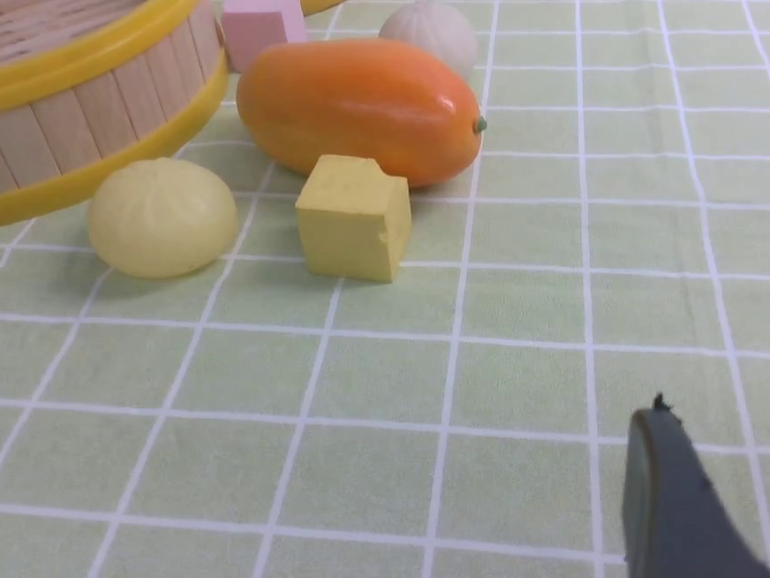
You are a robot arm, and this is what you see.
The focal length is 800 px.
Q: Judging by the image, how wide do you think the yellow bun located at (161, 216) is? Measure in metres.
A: 0.056 m
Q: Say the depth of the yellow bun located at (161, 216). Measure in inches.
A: 12.0 in
